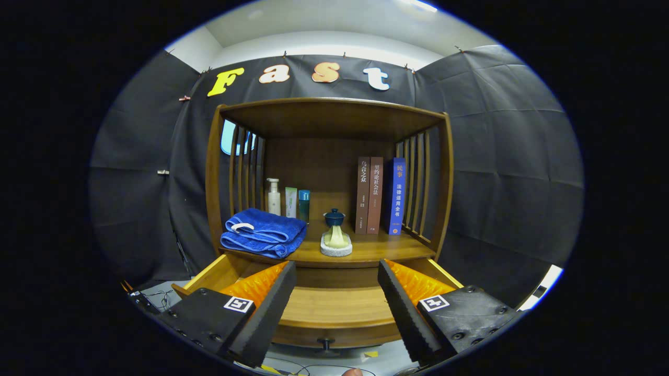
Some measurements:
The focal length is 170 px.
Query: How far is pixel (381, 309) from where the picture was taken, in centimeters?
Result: Roughly 28.1cm.
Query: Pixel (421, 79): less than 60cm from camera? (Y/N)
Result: N.
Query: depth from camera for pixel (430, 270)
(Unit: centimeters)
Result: Roughly 31.9cm.
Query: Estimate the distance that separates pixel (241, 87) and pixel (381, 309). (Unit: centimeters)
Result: Roughly 157.6cm.
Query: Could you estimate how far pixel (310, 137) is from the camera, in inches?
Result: Roughly 24.4in.
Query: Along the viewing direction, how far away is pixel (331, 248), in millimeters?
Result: Roughly 359mm.
